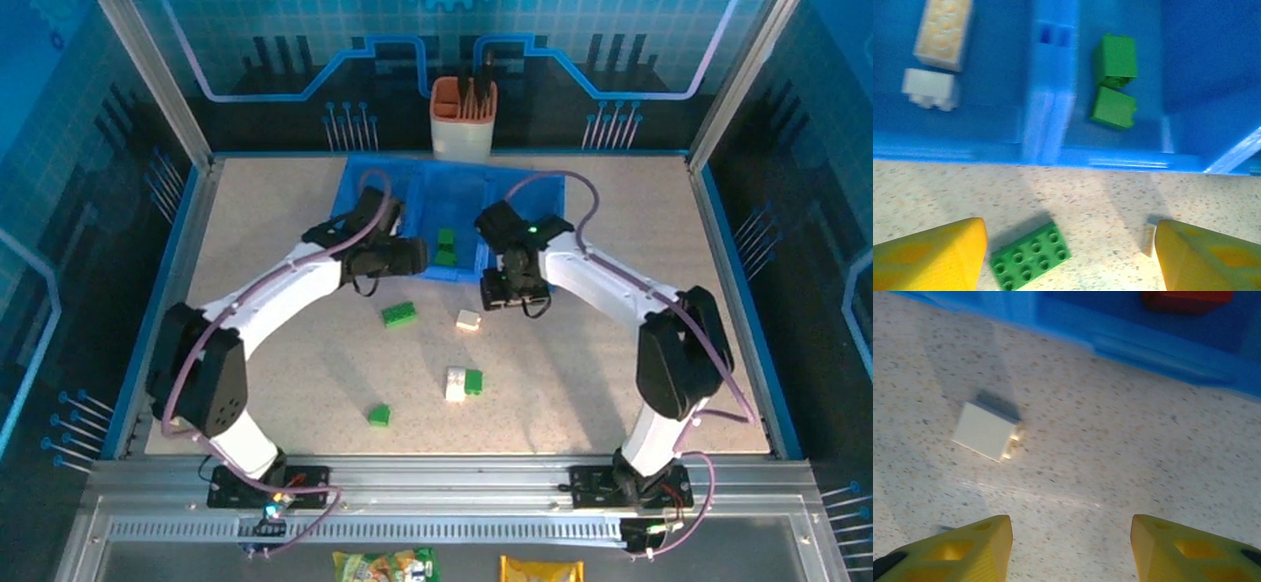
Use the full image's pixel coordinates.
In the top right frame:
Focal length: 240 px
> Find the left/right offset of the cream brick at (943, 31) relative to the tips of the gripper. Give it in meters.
0.105 meters to the left, approximately.
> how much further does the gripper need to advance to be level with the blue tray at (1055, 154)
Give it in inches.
2.8 inches or so.
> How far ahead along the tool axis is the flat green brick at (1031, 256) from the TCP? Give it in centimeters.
That'd be 6.4 centimeters.
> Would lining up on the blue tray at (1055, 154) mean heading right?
No
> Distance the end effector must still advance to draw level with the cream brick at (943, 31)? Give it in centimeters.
Approximately 14.3 centimeters.
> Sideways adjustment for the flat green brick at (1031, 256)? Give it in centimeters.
About 3.2 centimeters to the left, I think.
